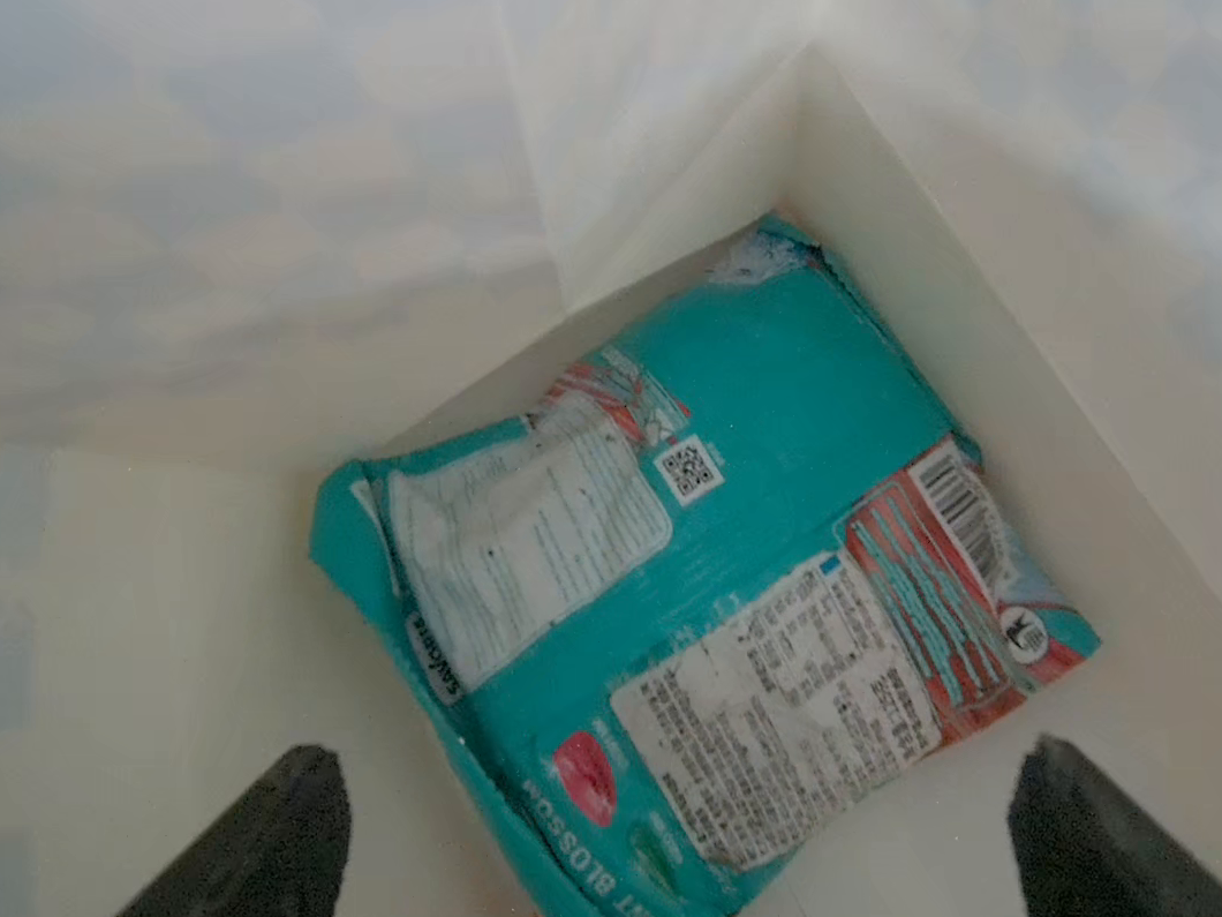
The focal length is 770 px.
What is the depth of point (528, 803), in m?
0.192
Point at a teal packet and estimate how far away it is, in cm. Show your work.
Position in the image: (698, 589)
Edge pixels: (465, 785), (979, 456)
Apparent size = sqrt((979 - 465)^2 + (785 - 456)^2) = 610 px
True size ≈ 15.3 cm
Distance = focal length * true size / apparent size = 770 * 15.3 / 610 = 19.3 cm
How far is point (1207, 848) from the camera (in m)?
0.192
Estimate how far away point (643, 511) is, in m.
0.201
